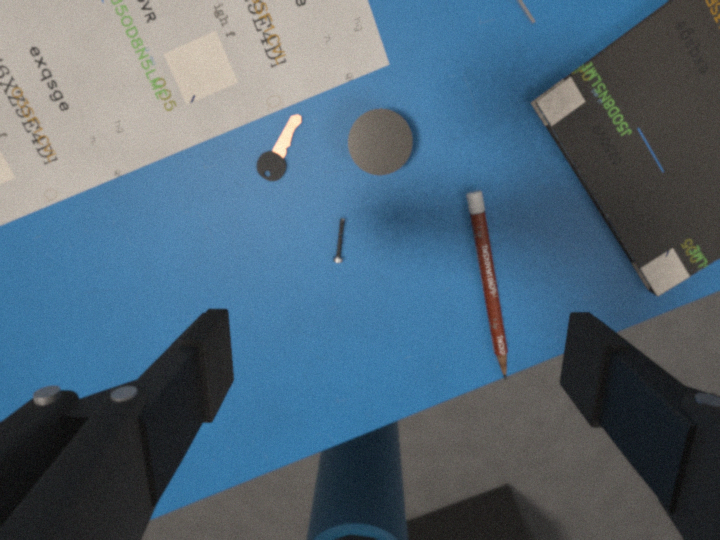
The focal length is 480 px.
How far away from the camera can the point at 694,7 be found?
0.276 m

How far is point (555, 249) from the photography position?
13.09 inches

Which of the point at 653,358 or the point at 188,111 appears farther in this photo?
the point at 653,358

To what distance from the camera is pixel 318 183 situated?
1.062 feet

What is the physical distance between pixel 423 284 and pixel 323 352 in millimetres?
92

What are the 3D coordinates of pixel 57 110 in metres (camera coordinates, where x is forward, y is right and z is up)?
(0.314, -0.200, 0.105)

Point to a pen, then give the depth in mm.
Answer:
(488, 277), 329 mm

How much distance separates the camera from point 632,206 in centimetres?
31.0

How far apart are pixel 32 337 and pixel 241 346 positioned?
161mm

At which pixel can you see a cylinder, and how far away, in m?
(380, 142), 0.291 m

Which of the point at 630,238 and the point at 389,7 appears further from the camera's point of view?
the point at 630,238

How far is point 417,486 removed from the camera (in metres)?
1.381

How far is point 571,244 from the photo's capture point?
0.331m

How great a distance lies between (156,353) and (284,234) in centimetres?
13.9

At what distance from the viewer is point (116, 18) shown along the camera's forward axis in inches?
11.71

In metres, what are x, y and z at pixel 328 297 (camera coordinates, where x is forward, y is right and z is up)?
(0.347, -0.023, -0.020)

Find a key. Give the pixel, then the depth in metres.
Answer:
(278,153), 0.316 metres

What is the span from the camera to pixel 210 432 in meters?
0.384

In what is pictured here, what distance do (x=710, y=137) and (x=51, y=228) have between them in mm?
443

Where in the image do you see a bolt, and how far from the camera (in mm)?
[339,242], 330 mm

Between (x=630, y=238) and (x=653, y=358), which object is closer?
(x=630, y=238)
